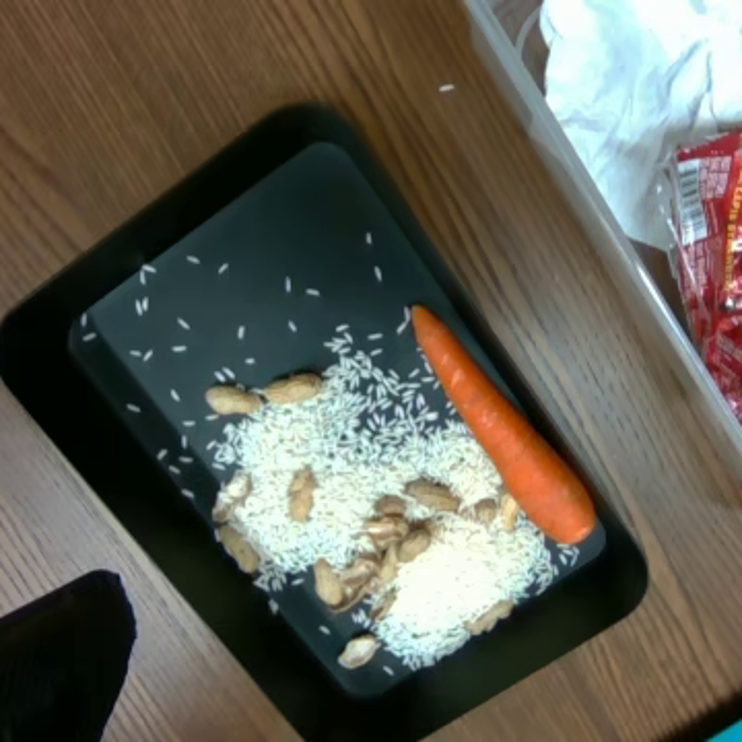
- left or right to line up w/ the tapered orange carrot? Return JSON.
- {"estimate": "right"}
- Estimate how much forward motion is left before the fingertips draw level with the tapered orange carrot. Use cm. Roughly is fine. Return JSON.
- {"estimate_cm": 20}
